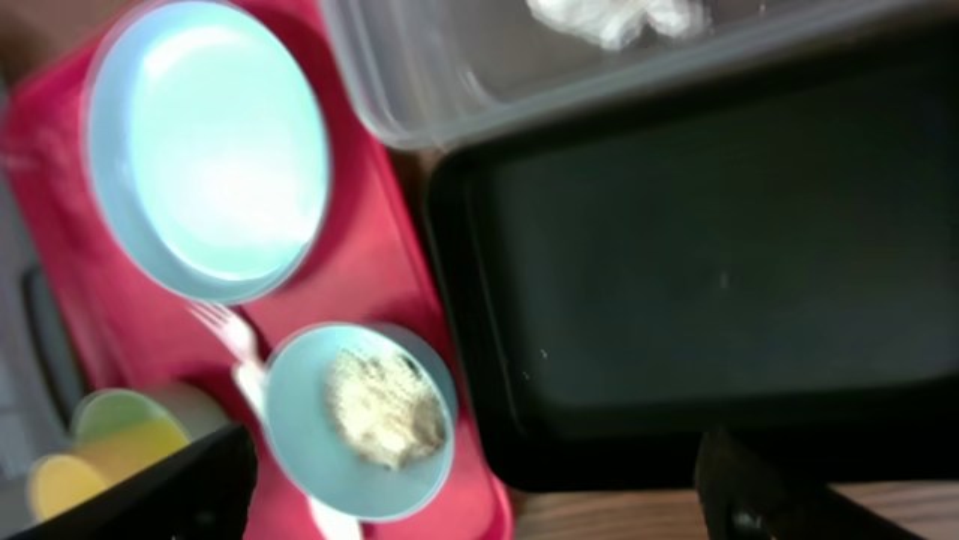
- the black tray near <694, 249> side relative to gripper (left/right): right
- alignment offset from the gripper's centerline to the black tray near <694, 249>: right 11 cm / down 2 cm
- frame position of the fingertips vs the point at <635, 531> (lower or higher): higher
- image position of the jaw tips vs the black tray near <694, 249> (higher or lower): lower
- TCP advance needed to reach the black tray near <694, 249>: 16 cm
